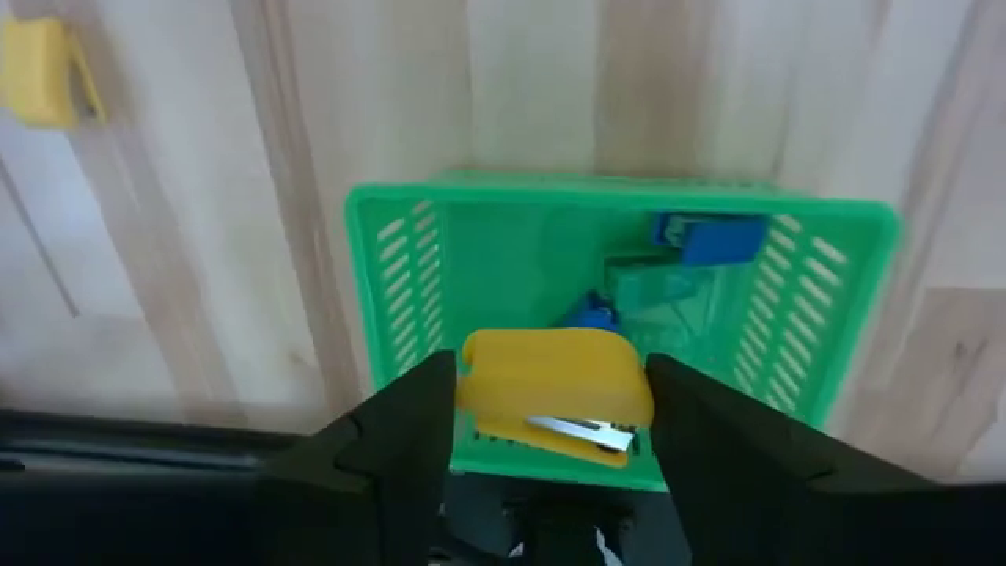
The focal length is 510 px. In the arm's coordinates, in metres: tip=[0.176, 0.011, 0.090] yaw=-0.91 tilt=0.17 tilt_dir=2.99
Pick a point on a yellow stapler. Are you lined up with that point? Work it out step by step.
Yellow stapler: pixel (554, 371)
Where the gripper would land: (552, 372)
Gap right in the picture ≈ 0.001 m
Gap up in the picture ≈ 0.011 m
Picture right, in the arm's axes = (cos(yaw), sin(yaw)) = (cos(-0.91), sin(-0.91)) = (0.614, -0.790)
Picture up, in the arm's axes = (-sin(yaw), cos(yaw)) = (0.790, 0.614)
Move = gap right × picture right + gap up × picture up = 0.001 × (0.614, -0.790) + 0.011 × (0.790, 0.614) = (0.009, 0.006) m
Goal = tip + move = (0.176, 0.011) + (0.009, 0.006) = (0.185, 0.017) m
Length of the move = √(0.009² + 0.006²) = 0.011 m
Lined up (within 0.02 m)? 0.011 < 0.02, so yes
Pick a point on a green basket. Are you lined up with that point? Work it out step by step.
Green basket: pixel (480, 244)
Where the gripper would land: (552, 372)
Gap right in the picture ≈ -0.033 m
Gap up in the picture ≈ -0.015 m (as if seen from straight overhead; perspective puts the point's pixel above the landing spot)
Picture right, in the arm's axes = (cos(yaw), sin(yaw)) = (cos(-0.91), sin(-0.91)) = (0.614, -0.790)
Picture up, in the arm's axes = (-sin(yaw), cos(yaw)) = (0.790, 0.614)
Move = gap right × picture right + gap up × picture up = -0.033 × (0.614, -0.790) + (-0.015) × (0.790, 0.614) = (-0.032, 0.017) m
Goal = tip + move = (0.176, 0.011) + (-0.032, 0.017) = (0.144, 0.028) m
Length of the move = √((-0.032)² + 0.017²) = 0.036 m
Lined up (within 0.02 m)? 0.036 ≥ 0.02, so no
